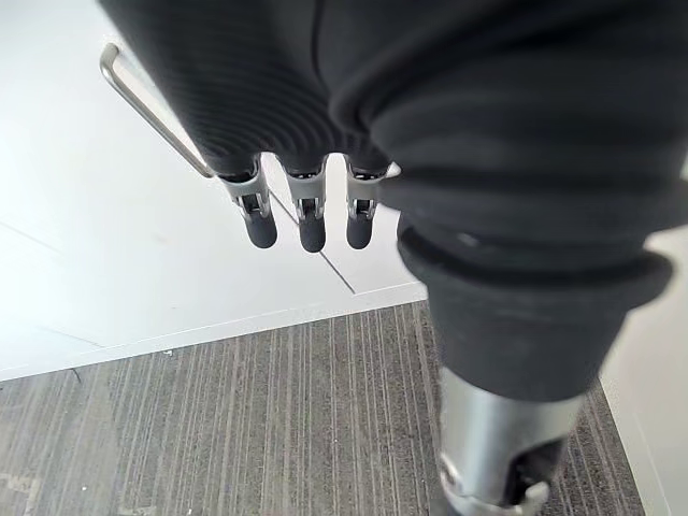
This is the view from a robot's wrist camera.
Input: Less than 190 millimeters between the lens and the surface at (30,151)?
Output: No
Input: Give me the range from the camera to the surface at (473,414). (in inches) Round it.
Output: 3
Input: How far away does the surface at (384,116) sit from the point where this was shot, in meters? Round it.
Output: 0.06
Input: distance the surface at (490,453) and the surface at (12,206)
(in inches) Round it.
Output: 23
